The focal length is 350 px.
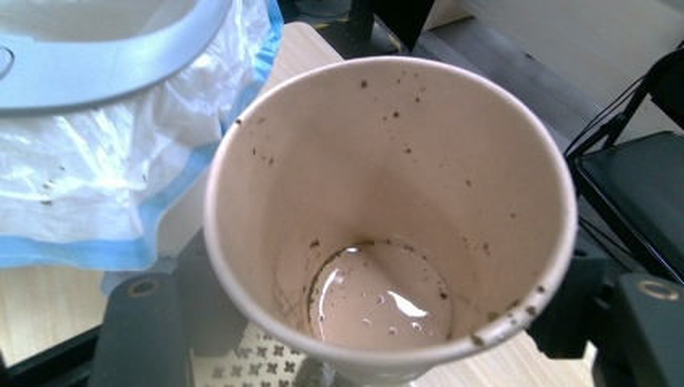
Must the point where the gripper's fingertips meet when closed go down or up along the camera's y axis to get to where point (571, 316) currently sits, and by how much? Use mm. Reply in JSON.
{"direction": "down", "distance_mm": 19}

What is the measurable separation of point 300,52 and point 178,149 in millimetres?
434

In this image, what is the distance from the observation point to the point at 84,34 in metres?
0.29

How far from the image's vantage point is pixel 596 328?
6.9 centimetres

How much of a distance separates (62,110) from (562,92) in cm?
197.4

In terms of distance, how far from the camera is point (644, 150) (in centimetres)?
87.4

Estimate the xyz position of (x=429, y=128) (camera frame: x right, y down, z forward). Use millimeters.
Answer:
(27, -20, 109)

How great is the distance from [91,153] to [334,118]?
0.387 feet

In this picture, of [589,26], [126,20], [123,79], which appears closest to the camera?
[123,79]

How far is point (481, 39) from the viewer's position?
6.035 ft

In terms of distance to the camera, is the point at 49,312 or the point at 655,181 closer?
the point at 49,312

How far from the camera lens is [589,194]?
0.84 meters

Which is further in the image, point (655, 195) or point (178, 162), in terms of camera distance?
point (655, 195)

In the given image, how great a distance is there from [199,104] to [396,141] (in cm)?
12.3

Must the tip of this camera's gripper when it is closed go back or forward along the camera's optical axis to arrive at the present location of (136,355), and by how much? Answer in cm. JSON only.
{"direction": "back", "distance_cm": 6.2}

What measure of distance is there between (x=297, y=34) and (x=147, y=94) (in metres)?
0.49

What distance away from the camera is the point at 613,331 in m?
0.06

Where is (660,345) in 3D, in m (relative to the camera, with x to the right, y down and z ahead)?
(0.048, 0.023, 0.053)

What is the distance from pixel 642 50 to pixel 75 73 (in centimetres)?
148.2

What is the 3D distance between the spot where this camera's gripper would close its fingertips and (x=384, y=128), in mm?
29

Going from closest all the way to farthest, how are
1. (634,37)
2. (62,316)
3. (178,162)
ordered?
(178,162) → (62,316) → (634,37)

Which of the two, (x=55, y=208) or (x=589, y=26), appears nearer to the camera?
(x=55, y=208)

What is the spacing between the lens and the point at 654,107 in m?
1.11

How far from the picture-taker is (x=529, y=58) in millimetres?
1794

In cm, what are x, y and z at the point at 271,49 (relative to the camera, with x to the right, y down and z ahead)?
(-5.0, -10.4, 25.3)

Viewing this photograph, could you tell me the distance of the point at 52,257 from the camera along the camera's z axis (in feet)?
0.62

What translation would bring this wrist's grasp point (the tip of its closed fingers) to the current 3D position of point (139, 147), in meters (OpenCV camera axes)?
(-0.105, -0.028, 0.054)
